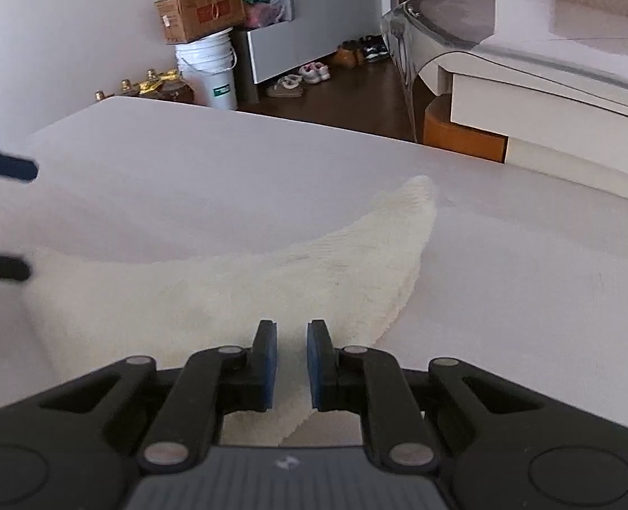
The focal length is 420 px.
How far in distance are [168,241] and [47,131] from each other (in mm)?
381

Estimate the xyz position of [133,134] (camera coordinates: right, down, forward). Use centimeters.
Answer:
(-20.1, -13.4, 42.1)

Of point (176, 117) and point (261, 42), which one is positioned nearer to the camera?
point (176, 117)

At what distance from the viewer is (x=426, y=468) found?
54mm

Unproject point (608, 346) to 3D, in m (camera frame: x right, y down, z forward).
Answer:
(0.149, 0.048, 0.168)

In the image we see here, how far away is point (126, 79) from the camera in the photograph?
5.767 ft

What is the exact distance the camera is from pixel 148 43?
1816 mm

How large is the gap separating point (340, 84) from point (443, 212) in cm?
237.4

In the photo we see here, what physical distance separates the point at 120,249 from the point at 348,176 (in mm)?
173

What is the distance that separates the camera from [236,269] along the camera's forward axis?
0.20 m

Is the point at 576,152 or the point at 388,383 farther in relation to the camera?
the point at 576,152

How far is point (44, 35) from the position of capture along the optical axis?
1357mm

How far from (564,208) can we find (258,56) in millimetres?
2189

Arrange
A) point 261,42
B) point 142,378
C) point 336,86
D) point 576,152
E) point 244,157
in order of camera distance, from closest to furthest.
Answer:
point 142,378 → point 576,152 → point 244,157 → point 261,42 → point 336,86

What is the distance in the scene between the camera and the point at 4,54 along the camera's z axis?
1239 millimetres

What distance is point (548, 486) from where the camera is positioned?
0.156 feet

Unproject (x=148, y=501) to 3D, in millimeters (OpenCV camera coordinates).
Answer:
(-21, 34, 46)

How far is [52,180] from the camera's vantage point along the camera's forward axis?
35.0 cm

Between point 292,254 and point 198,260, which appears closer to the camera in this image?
point 292,254

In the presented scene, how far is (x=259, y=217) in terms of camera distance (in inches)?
10.86

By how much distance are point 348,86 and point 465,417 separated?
2.54m

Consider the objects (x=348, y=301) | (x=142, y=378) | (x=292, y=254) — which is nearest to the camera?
(x=142, y=378)

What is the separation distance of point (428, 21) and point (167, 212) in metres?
0.30
